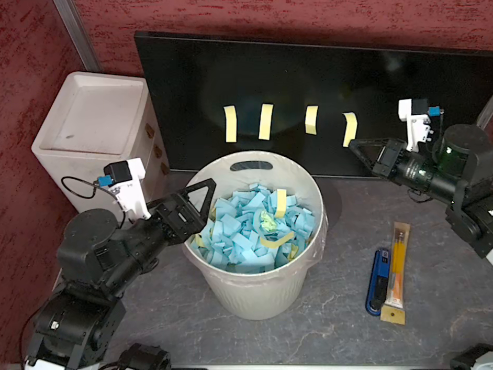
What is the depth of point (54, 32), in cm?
92.9
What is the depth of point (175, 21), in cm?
99.8
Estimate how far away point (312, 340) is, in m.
0.815
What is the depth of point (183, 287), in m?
0.888
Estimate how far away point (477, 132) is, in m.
0.525
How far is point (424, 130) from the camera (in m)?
0.621
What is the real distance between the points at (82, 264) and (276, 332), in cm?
53.0
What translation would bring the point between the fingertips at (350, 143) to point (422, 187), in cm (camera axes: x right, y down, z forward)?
9.4, 7.0, -9.2
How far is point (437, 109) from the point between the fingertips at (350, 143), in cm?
15.3
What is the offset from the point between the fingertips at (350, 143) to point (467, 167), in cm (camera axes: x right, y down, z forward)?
12.8, 3.7, -16.3
